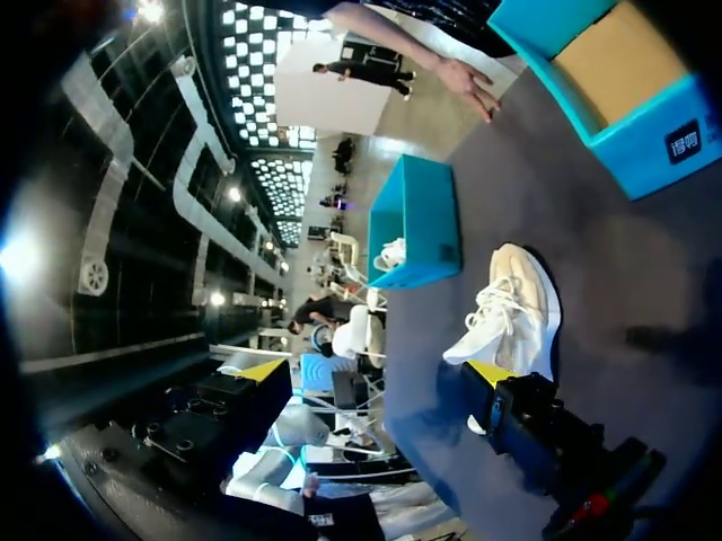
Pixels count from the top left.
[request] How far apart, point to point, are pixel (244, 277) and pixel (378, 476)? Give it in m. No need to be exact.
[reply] 7.2
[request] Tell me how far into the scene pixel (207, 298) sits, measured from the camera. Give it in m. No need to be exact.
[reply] 5.7
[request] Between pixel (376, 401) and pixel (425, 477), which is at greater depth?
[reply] pixel (376, 401)
